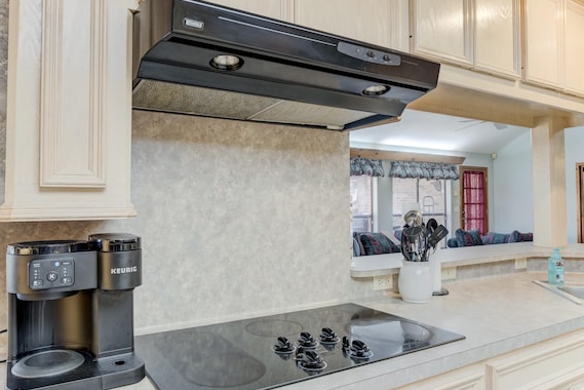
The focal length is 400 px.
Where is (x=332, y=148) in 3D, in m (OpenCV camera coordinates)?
(0.17, -0.20, 1.72)

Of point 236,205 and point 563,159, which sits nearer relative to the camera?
point 236,205

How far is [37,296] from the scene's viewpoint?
0.86 metres

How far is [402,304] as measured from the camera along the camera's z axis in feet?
5.50

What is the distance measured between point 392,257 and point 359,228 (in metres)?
5.85

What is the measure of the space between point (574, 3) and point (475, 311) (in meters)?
1.73

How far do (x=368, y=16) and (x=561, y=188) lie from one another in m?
1.98

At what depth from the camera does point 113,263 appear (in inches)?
36.3

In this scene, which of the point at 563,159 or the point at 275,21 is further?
the point at 563,159

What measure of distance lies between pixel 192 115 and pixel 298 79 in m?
0.43

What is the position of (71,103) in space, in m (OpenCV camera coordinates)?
(-0.52, -0.22, 0.93)

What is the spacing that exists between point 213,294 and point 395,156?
277 inches

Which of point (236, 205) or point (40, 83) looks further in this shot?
point (236, 205)

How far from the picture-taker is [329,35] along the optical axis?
1.10 metres

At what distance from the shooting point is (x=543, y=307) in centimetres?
165

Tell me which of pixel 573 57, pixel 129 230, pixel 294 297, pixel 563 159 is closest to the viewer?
pixel 129 230

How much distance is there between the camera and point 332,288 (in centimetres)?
169

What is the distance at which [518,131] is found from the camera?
29.3 ft

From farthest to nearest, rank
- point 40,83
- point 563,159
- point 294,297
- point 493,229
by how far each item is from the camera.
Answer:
point 493,229, point 563,159, point 294,297, point 40,83

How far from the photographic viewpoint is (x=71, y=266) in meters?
0.88

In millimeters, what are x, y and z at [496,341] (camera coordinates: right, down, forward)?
(622, 446, 1241)

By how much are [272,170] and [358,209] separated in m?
6.50

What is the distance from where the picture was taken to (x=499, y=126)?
23.2 feet
